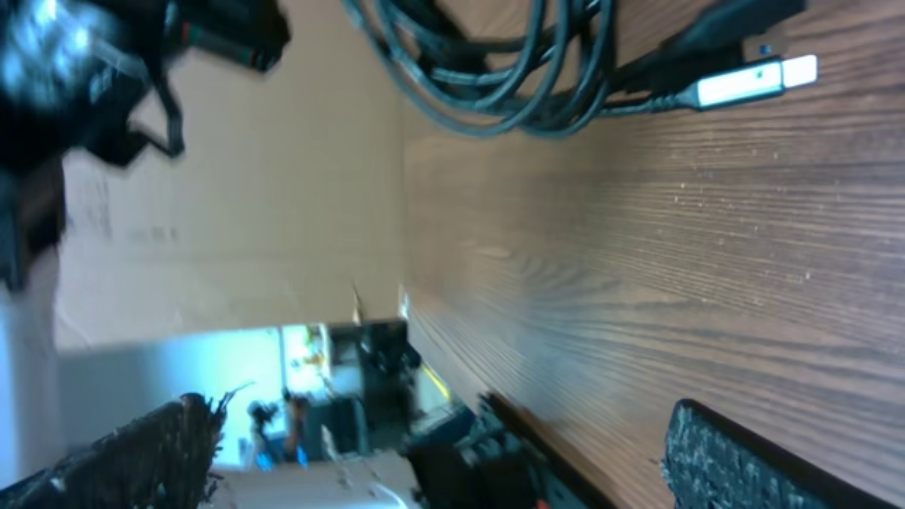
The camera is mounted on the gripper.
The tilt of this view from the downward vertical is 68°.
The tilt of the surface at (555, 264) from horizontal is 0°.
